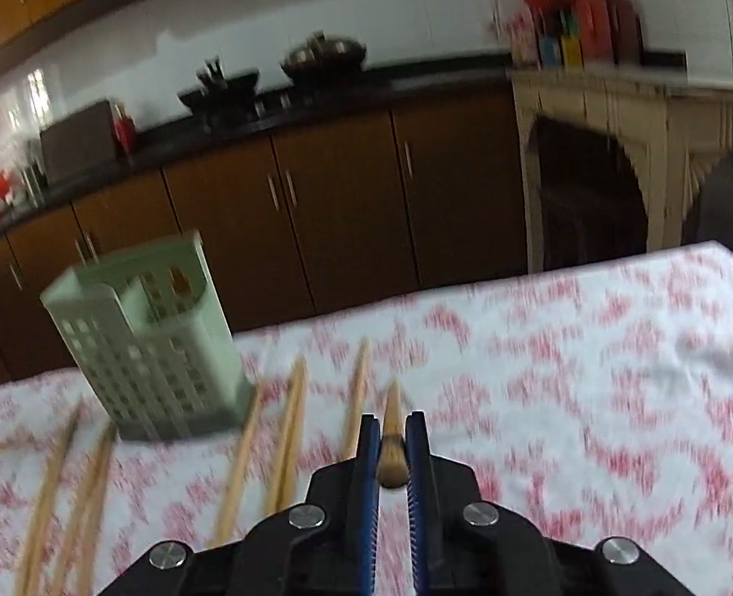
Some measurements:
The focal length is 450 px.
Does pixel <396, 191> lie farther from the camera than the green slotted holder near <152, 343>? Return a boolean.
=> True
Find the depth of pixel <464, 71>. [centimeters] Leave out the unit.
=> 170.7
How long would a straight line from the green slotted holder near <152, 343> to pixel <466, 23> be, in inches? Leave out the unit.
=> 74.8
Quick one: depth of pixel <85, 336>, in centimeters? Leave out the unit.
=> 28.2
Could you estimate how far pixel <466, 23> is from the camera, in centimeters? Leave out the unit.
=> 164.1
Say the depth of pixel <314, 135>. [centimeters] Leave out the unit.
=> 130.7
